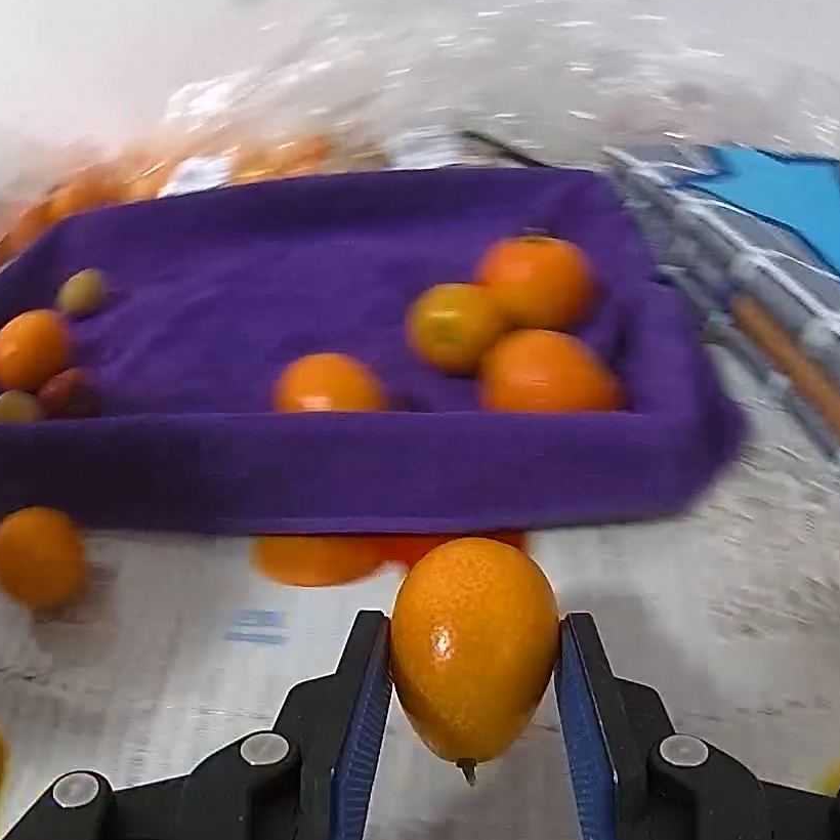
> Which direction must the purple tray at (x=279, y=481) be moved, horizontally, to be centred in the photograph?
Right
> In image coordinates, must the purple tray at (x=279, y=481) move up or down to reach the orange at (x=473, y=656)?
Down
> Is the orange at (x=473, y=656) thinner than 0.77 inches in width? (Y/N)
N
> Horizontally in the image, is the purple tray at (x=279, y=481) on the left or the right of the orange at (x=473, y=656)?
Left
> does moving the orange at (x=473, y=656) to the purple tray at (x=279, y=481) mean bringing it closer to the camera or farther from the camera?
Farther
